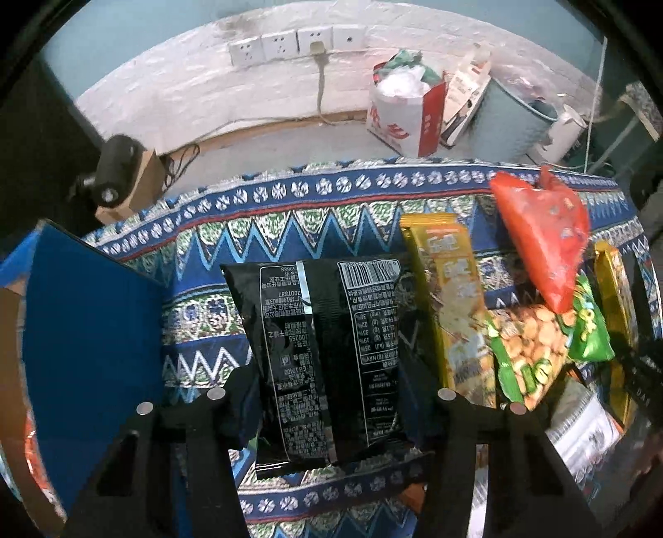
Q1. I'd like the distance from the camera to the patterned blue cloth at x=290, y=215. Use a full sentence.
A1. Judging by eye, the patterned blue cloth at x=290, y=215 is 16.5 cm from the camera.

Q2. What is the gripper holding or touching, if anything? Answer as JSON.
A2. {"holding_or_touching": "black packet with white printed text"}

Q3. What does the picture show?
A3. A wide-angle view of a black gripper at a black packet on a blue patterned cloth, with other snack packets to the right, a blue box to the left, and a bin and bags by a white brick wall behind.

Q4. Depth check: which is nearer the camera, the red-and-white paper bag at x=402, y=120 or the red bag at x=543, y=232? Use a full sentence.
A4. Checking the red-and-white paper bag at x=402, y=120 against the red bag at x=543, y=232, the one with less depth is the red bag.

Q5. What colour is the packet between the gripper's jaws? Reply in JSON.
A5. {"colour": "black"}

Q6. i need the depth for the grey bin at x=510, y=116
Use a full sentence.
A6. From the lens, the grey bin at x=510, y=116 is about 44.6 cm away.

